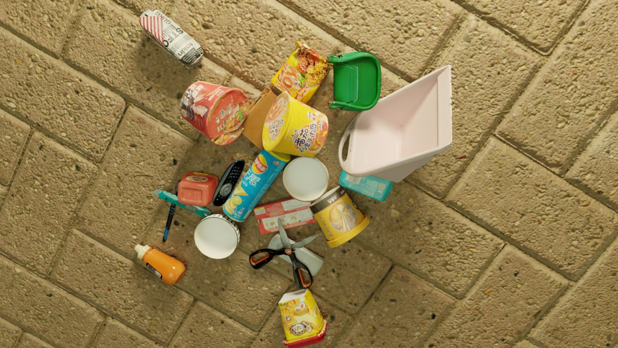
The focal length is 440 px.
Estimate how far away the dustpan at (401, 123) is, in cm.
95.3
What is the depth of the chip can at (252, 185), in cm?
109.8
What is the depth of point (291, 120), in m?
0.958
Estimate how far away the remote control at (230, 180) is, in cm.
112.4
